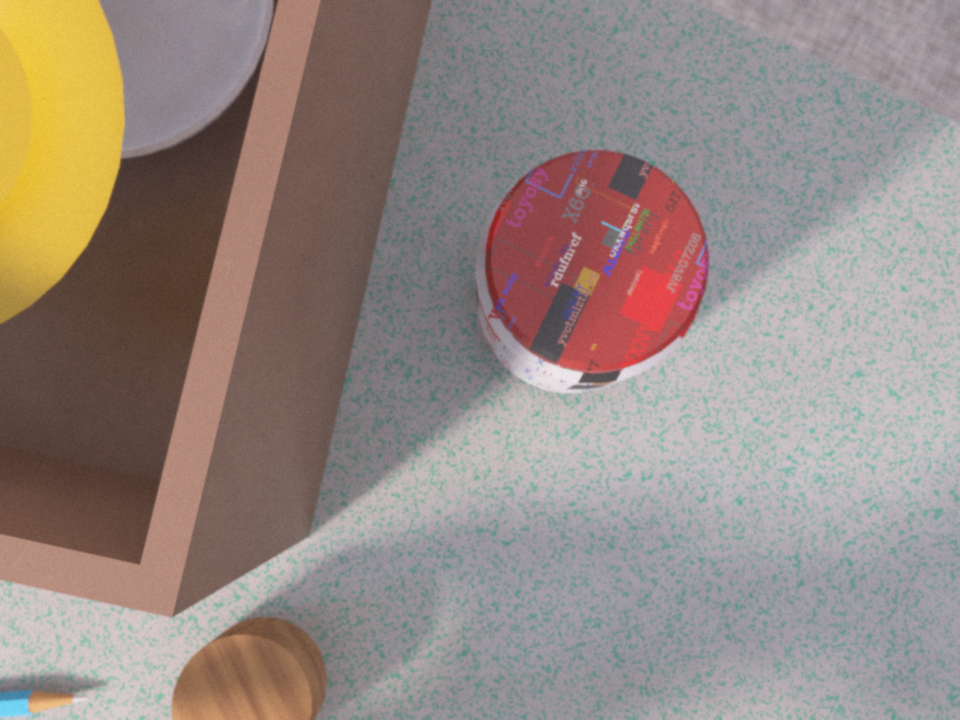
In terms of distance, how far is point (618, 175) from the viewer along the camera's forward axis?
29.7cm

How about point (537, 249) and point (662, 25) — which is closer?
point (537, 249)

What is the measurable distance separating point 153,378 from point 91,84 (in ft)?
0.508

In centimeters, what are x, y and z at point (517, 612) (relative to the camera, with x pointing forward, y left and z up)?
(37.6, -1.6, -10.9)

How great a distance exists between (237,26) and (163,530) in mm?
259

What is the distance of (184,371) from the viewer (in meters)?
0.383

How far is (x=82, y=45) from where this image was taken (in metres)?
0.258

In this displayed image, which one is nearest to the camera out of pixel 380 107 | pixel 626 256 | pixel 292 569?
pixel 626 256

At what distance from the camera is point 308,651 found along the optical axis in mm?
361

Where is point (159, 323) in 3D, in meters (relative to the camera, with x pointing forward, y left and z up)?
(0.384, 0.142, 0.016)

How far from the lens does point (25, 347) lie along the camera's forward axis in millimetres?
383

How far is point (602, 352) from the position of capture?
0.956ft

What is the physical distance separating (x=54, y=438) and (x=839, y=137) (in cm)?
37.5

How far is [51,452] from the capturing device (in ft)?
1.245

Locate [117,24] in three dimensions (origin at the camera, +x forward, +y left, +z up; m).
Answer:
(0.392, 0.164, 0.151)

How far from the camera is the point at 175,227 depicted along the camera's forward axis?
38.8 centimetres

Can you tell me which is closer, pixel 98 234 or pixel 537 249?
pixel 537 249

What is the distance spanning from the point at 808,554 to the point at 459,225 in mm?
211

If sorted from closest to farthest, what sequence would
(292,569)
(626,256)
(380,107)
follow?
1. (626,256)
2. (380,107)
3. (292,569)

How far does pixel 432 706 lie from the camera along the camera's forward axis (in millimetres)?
373

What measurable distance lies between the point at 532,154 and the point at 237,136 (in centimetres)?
13.3

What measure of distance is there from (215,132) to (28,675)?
9.86 inches
